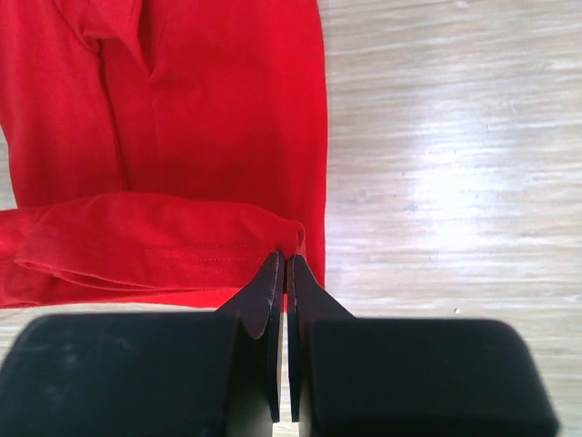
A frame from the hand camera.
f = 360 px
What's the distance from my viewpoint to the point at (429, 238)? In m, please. 0.255 meters
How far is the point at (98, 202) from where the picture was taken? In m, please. 0.185 meters
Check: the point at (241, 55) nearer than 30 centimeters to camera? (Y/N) Y
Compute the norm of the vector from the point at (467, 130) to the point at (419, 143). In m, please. 0.031 meters
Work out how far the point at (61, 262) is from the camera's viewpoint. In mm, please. 174 millimeters
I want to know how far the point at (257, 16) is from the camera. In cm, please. 21.7 centimeters
